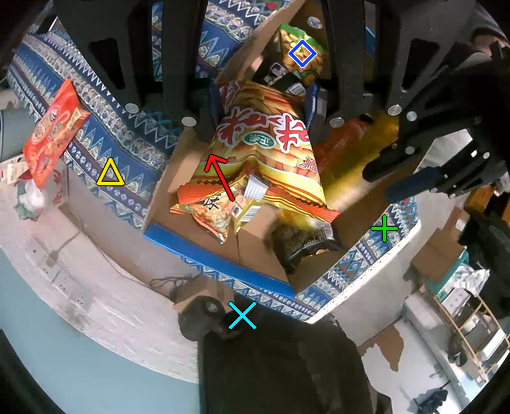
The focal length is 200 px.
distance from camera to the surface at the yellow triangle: 8 inches
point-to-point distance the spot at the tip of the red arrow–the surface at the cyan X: 31 inches
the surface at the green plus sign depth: 15 inches
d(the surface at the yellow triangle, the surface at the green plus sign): 20 inches
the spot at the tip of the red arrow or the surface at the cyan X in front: the spot at the tip of the red arrow
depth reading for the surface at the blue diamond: 6 inches
